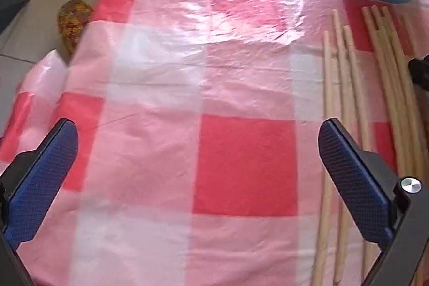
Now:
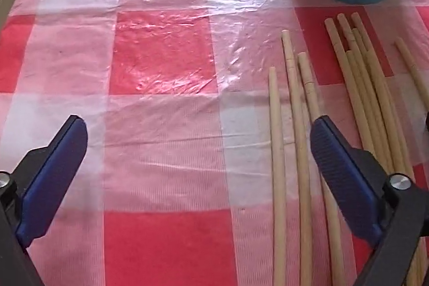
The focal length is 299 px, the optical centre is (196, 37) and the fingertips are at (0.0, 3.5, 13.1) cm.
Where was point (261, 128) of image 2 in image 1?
[317, 70]
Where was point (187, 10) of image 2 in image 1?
out of view
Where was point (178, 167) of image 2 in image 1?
[260, 87]
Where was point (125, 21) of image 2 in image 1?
out of view
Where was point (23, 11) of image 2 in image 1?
out of view
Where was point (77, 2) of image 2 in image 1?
out of view
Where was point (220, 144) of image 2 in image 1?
[289, 76]
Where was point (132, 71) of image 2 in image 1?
[226, 19]
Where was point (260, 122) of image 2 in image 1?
[317, 66]
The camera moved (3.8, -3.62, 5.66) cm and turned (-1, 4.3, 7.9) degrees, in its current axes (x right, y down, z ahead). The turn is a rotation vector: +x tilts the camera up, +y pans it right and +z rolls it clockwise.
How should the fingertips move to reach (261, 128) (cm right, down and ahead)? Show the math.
Same point in image 1: (317, 70)
Lens distortion: small
Corrected for the turn = (317, 70) rotated by (1, -4.3, -7.9) degrees = (294, 49)
Disparity in y = 49 - 128 = -79 px
Pixels from centre = 49 - 37 = 12 px
Depth = (focal length * move down - pixels from centre * move ahead) / disparity = (299 * (-3.62) - 12 * 5.66) / (-79) = (-1082.38 - 67.92) / (-79) = -1150.3 / (-79) = 14.6 cm
Right of the camera ~ 3.4 cm
Down from the camera ~ 4.7 cm
From the fingertips = (right, down, depth) - fingertips = (3.4, 4.7, 14.6) - (0.0, 3.5, 13.1) = (3.4, 1.2, 1.5) cm
Would closing now pinch that exact spot? maybe
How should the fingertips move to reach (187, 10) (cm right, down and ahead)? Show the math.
Same point in image 1: out of view, so can't triangulate
Estimated depth ~ 18.3 cm
Right of the camera = (x - centre x) * depth / focal length = (187 - 196) * 18.3 / 299 = -0.6 cm
Down from the camera = (y - centre y) * depth / focal length = (10 - 37) * 18.3 / 299 = -1.7 cm
From the fingertips = (right, down, depth) - fingertips = (-0.6, -1.7, 18.3) - (0.0, 3.5, 13.1) = (-0.6, -5.2, 5.2) cm
Would closing now pinch that exact spot? no
